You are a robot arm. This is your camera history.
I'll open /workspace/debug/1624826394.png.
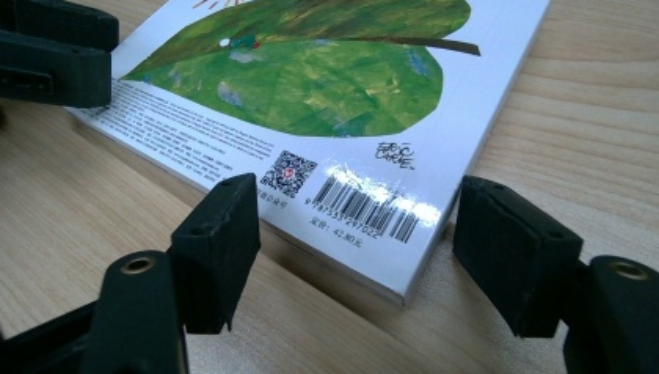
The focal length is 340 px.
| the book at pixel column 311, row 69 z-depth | 130 millimetres |
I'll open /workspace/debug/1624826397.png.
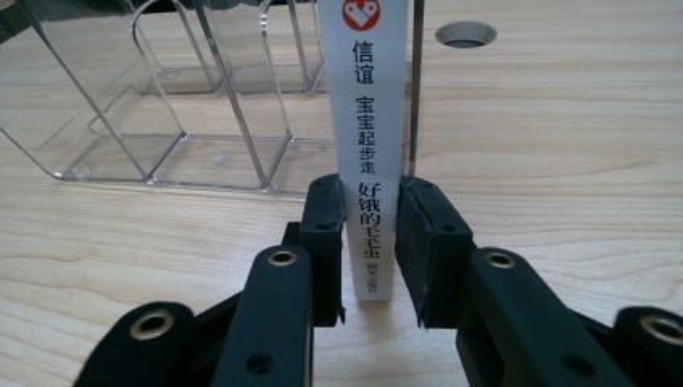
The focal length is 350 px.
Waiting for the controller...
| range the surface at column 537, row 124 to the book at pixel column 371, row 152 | 172 millimetres |
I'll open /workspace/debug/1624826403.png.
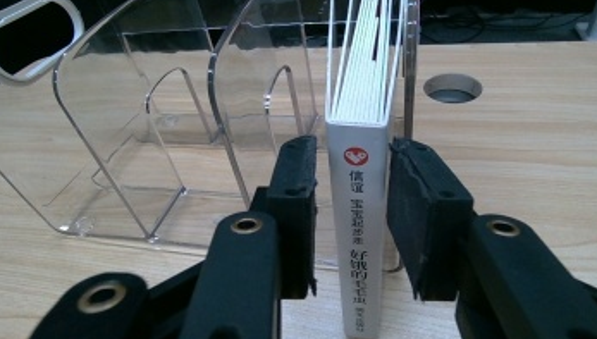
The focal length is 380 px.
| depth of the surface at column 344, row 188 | 103 millimetres |
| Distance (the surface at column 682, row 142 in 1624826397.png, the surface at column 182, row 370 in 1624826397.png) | 258 millimetres |
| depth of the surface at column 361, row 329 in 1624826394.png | 101 millimetres |
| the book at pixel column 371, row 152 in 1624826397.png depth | 88 millimetres |
